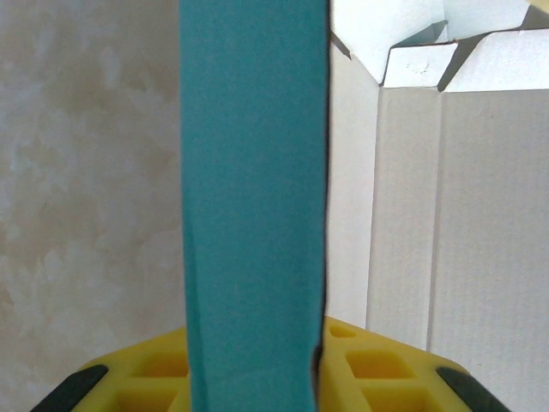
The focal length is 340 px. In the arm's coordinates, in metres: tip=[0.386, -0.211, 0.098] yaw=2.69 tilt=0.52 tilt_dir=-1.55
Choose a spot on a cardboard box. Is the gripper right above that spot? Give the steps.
Cardboard box: pixel (455, 287)
Going straight down, the gripper lands at: (311, 275)
Gap right in the picture: about 0.067 m
Gap up in the picture: about -0.002 m
Picture right, in the arm's axes = (cos(yaw), sin(yaw)) = (cos(2.69), sin(2.69)) = (-0.900, 0.436)
Picture up, in the arm's axes = (-sin(yaw), cos(yaw)) = (-0.436, -0.900)
Move = gap right * picture right + gap up * picture up = 0.067 * (-0.900, 0.436) + (-0.002) * (-0.436, -0.900) = (-0.059, 0.031) m
Target = tip + move = (0.386, -0.211) + (-0.059, 0.031) = (0.327, -0.180) m
Distance to move = sqrt((-0.059)^2 + 0.031^2) = 0.067 m
Lined up (within 0.02 m)? 0.067 >= 0.02, so no
